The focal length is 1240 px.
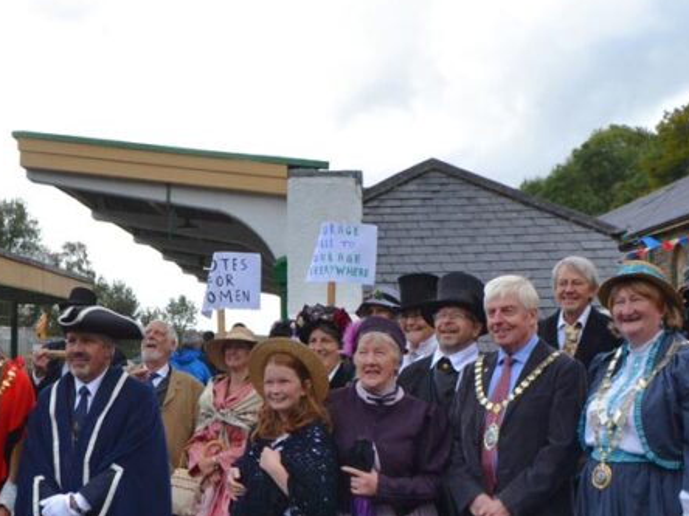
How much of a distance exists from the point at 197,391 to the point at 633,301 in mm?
3409

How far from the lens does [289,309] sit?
13460 millimetres

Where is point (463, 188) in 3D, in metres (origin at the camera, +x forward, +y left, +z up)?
(14.80, -1.39, 0.82)

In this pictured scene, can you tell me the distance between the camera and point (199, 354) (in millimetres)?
9663

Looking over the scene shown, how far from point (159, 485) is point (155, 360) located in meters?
2.70

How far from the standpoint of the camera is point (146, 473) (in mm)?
5089

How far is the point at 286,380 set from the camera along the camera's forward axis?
16.2 ft

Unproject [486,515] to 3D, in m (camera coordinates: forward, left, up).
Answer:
(4.88, -0.56, -1.01)

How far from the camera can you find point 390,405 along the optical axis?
5122 millimetres

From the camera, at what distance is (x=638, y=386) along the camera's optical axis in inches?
187

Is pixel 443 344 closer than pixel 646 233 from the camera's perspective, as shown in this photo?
Yes

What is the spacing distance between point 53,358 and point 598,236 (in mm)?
7870

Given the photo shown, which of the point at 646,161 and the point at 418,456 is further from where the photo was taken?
the point at 646,161

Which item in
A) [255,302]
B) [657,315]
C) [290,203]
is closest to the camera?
[657,315]

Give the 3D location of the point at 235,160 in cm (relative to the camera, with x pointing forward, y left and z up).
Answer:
(1354, 120, 106)

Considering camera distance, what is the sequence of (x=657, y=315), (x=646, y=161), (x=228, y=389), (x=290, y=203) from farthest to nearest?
(x=646, y=161) → (x=290, y=203) → (x=228, y=389) → (x=657, y=315)

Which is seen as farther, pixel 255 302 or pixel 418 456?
pixel 255 302

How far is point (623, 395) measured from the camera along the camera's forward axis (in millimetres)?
4782

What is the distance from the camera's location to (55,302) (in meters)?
32.6

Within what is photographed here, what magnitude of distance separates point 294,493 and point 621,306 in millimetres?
1458

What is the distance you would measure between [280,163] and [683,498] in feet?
30.6

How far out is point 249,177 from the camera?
13646 millimetres

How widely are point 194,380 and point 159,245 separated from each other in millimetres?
13088
